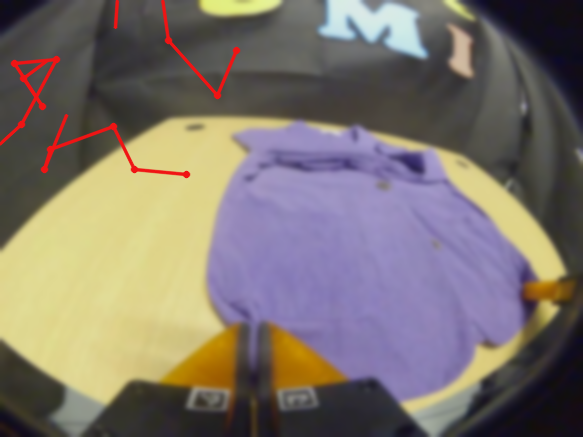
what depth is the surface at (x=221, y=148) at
Along the camera's viewing axis, the surface at (x=221, y=148) is 45 centimeters out.
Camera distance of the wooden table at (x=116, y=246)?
The estimated depth of the wooden table at (x=116, y=246) from the camera is 21 centimeters.
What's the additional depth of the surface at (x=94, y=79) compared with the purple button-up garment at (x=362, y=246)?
The surface at (x=94, y=79) sits deeper in the scene than the purple button-up garment at (x=362, y=246), by 27 centimeters.
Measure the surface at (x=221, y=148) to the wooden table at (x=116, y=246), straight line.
The wooden table at (x=116, y=246) lies at a distance from the surface at (x=221, y=148) of about 32 centimeters.
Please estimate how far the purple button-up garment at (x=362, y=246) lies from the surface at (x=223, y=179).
The estimated distance from the surface at (x=223, y=179) to the purple button-up garment at (x=362, y=246) is 23 centimeters.
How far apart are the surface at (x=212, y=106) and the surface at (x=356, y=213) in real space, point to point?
The segment joining the surface at (x=212, y=106) and the surface at (x=356, y=213) has a length of 68 centimeters.
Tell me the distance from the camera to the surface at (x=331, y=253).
The distance between the lens and the surface at (x=331, y=253) is 24 centimeters.
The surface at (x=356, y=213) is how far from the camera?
Relative to the camera, the surface at (x=356, y=213) sits at a depth of 30 centimeters.
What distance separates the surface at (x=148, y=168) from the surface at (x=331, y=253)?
A string stretched from the surface at (x=148, y=168) to the surface at (x=331, y=253) would measure 35 centimeters.
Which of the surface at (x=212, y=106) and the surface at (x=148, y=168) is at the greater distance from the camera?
Ranking the surface at (x=212, y=106) and the surface at (x=148, y=168) by depth, the farther comes out as the surface at (x=212, y=106).
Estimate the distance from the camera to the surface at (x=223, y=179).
Along the camera's viewing axis, the surface at (x=223, y=179) is 34 centimeters out.
